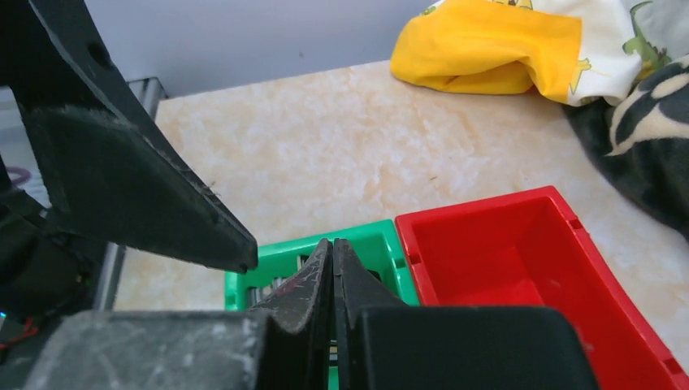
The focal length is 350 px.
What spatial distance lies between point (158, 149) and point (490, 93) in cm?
40.3

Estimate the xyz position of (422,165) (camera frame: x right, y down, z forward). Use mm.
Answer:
(81, -34, 370)

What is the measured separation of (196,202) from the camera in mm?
108

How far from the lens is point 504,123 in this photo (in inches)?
15.52

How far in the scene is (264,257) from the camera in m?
0.232

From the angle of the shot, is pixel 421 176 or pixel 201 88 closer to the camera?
pixel 421 176

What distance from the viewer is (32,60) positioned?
3.79 inches

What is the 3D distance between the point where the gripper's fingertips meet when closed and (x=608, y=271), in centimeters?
17.9

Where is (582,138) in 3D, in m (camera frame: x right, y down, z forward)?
(0.249, -0.062, 0.365)

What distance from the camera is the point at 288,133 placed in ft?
1.362

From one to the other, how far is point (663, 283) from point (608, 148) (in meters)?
0.130

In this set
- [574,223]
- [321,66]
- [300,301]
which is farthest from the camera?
[321,66]

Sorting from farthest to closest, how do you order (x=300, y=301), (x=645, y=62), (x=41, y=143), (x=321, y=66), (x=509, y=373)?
1. (x=321, y=66)
2. (x=645, y=62)
3. (x=41, y=143)
4. (x=300, y=301)
5. (x=509, y=373)

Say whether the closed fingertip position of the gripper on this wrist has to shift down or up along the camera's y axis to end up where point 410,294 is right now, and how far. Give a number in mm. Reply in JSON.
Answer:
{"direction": "down", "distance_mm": 39}

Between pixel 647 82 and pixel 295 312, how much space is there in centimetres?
36.9

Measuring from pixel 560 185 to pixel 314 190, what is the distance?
0.244 m

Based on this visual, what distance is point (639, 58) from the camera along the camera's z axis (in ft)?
0.998

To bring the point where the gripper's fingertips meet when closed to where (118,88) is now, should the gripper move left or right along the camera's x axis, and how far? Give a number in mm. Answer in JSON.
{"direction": "left", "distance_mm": 65}

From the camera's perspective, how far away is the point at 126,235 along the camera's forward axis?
0.118 meters

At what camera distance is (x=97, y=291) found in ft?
1.027

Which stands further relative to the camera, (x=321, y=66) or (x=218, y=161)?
(x=321, y=66)

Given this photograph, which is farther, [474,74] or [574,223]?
[474,74]

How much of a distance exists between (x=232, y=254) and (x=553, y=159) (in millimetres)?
357

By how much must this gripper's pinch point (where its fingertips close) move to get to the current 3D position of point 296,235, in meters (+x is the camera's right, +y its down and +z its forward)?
(-0.042, 0.016, 0.187)

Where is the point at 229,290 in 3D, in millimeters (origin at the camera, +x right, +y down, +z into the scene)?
(-75, 61, 229)

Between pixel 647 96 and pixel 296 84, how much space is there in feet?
1.211

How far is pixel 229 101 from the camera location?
18.05 inches
